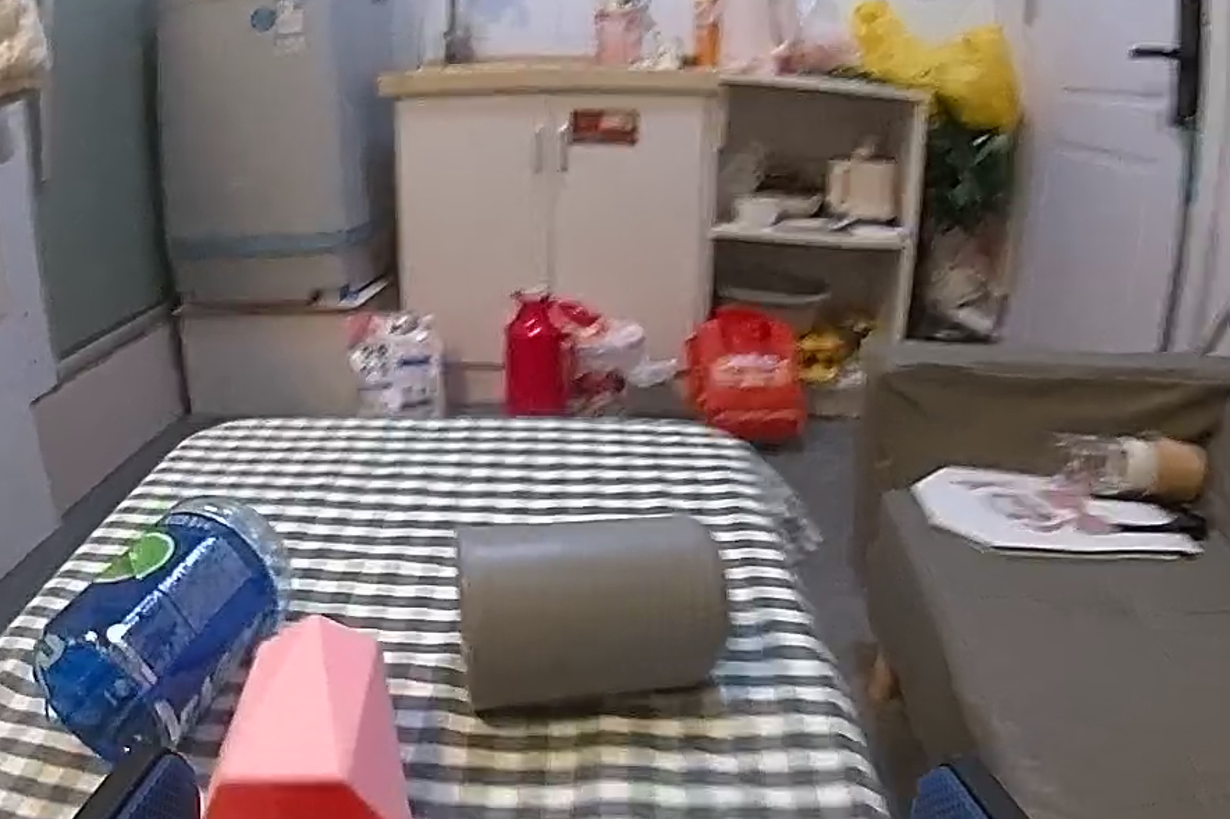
(1) Rotate the picture 90 degrees clockwise: which edge, bottom or top, is the blue bottle seen at 131,662 now closer to?
Solution: top
(2) Which side of the grey cylinder seen at 572,612 is the blue bottle seen at 131,662 on, right or left?
Solution: left
